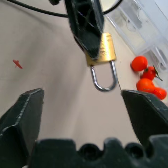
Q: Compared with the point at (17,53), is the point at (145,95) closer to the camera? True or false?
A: True
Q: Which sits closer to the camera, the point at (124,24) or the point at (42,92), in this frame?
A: The point at (42,92)
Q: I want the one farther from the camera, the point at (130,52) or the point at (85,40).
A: The point at (130,52)
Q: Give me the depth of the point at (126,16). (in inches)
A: 16 inches
